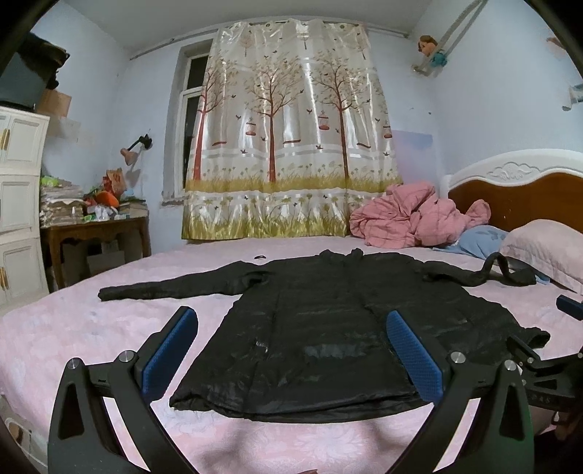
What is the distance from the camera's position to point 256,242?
132.6 cm

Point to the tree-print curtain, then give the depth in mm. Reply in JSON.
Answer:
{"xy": [287, 139], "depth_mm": 1399}

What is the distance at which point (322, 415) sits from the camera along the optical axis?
0.163m

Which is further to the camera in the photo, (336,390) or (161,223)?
(161,223)

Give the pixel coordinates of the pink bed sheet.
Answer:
(73, 327)

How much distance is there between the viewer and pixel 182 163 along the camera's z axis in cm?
163.1

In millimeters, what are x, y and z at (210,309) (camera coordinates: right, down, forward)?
(-170, 139, 446)

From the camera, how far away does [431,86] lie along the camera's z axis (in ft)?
4.291

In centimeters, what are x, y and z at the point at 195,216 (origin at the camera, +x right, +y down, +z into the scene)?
(-61.5, -17.7, 136.4)

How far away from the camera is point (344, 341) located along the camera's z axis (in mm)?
278

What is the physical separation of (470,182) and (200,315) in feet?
5.393

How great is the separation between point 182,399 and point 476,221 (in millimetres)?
1345

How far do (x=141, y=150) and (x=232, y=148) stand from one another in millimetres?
873

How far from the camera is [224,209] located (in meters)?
1.420

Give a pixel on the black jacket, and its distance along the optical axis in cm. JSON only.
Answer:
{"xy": [327, 321], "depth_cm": 34.3}

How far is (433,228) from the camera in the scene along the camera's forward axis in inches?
36.73

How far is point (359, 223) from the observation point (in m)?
1.348

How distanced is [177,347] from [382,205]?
1347 millimetres

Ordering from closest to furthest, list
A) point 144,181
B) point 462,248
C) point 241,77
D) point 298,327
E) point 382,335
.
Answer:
1. point 382,335
2. point 298,327
3. point 462,248
4. point 241,77
5. point 144,181

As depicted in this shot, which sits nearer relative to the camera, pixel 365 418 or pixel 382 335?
pixel 365 418
